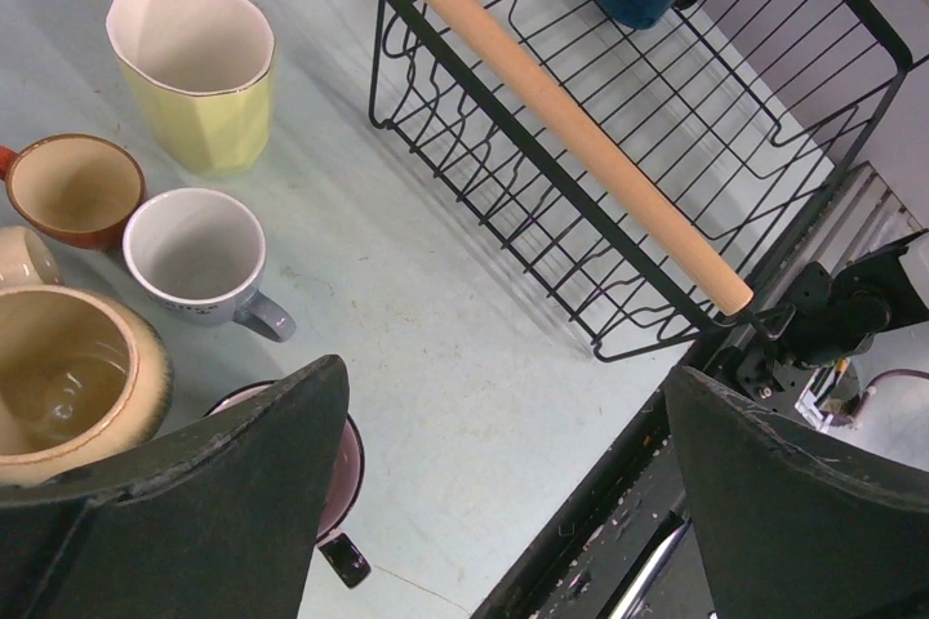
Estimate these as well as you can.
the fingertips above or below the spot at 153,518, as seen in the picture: Above.
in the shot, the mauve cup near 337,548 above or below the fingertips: Below.
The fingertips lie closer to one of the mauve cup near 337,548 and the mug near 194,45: the mauve cup.
